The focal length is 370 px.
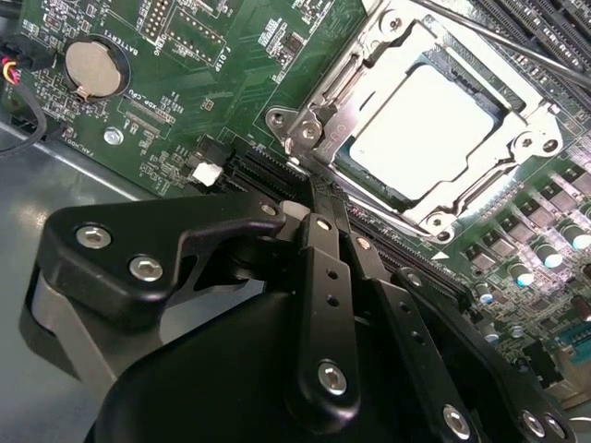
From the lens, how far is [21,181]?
0.136 meters

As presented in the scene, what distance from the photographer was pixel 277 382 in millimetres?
65

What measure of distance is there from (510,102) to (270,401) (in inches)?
5.34

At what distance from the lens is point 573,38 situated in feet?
0.401

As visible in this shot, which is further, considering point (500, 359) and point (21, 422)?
point (21, 422)

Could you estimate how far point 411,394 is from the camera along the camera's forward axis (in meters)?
0.069

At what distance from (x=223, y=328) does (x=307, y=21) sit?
107 mm

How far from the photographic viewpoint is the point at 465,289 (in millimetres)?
185

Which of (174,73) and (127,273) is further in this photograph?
(174,73)

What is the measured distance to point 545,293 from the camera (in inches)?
7.39

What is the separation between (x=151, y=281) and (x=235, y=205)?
0.041 metres

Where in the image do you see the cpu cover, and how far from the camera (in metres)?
(516, 115), 0.133 metres

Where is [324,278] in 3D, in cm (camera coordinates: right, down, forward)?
(0.7, 1.4, 8.9)

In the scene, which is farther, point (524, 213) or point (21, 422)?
point (21, 422)

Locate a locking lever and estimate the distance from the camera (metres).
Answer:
(503, 41), 0.124 metres

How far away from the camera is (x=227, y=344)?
6.8 centimetres

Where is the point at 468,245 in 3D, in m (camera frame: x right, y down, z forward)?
(0.083, 0.012, 0.174)

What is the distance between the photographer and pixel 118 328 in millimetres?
68

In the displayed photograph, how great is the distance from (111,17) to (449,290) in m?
0.187
